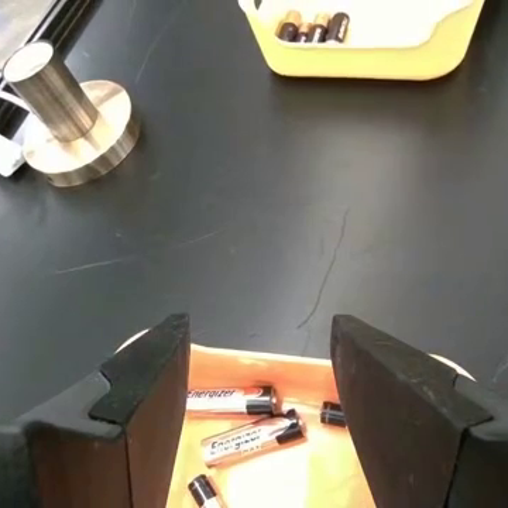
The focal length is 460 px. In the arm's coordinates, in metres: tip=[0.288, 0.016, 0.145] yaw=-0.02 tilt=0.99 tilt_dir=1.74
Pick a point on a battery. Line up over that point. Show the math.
Battery: at (274, 431)
Going straight down, the gripper lands at: (322, 463)
Error right in the picture ~ -0.021 m
Error up in the picture ~ 0.014 m
Picture right, in the arm's axes = (cos(yaw), sin(yaw)) = (cos(-0.02), sin(-0.02)) = (1.000, -0.020)
Picture up, in the arm's axes = (-sin(yaw), cos(yaw)) = (0.020, 1.000)
Move = error right * picture right + error up * picture up = -0.021 * (1.000, -0.020) + 0.014 * (0.020, 1.000) = (-0.021, 0.014) m
New position = tip + move = (0.288, 0.016) + (-0.021, 0.014) = (0.267, 0.030) m
Length of the move = sqrt((-0.021)**2 + 0.014**2) = 0.025 m
Lined up before the move (within 0.02 m)? 0.025 >= 0.02, so no
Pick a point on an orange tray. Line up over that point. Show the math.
Orange tray: at (305, 474)
Going straight down, the gripper lands at: (322, 463)
Error right in the picture ~ -0.009 m
Error up in the picture ~ -0.005 m
Picture right, in the arm's axes = (cos(yaw), sin(yaw)) = (cos(-0.02), sin(-0.02)) = (1.000, -0.020)
Picture up, in the arm's axes = (-sin(yaw), cos(yaw)) = (0.020, 1.000)
Move = error right * picture right + error up * picture up = -0.009 * (1.000, -0.020) + (-0.005) * (0.020, 1.000) = (-0.009, -0.005) m
New position = tip + move = (0.288, 0.016) + (-0.009, -0.005) = (0.279, 0.011) m
Length of the move = sqrt((-0.009)**2 + (-0.005)**2) = 0.010 m
Lined up before the move (within 0.02 m)? 0.010 < 0.02, so yes
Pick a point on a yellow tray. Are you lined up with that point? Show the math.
Yellow tray: at (421, 62)
Going straight down, the gripper lands at: (322, 463)
Error right in the picture ~ 0.110 m
Error up in the picture ~ 0.270 m
Picture right, in the arm's axes = (cos(yaw), sin(yaw)) = (cos(-0.02), sin(-0.02)) = (1.000, -0.020)
Picture up, in the arm's axes = (-sin(yaw), cos(yaw)) = (0.020, 1.000)
Move = error right * picture right + error up * picture up = 0.110 * (1.000, -0.020) + 0.270 * (0.020, 1.000) = (0.115, 0.268) m
New position = tip + move = (0.288, 0.016) + (0.115, 0.268) = (0.403, 0.284) m
Length of the move = sqrt(0.115**2 + 0.268**2) = 0.292 m
Lined up (within 0.02 m)? 0.292 >= 0.02, so no
